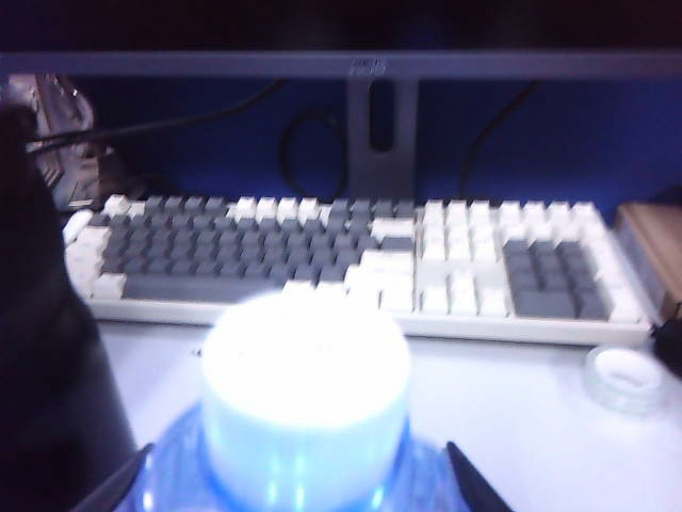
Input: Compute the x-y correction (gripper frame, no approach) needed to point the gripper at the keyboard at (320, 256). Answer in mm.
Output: left 17 mm; down 113 mm
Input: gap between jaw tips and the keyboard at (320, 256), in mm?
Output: about 277 mm
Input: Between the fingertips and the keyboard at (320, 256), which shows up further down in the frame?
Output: the fingertips
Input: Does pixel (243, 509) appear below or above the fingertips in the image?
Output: below
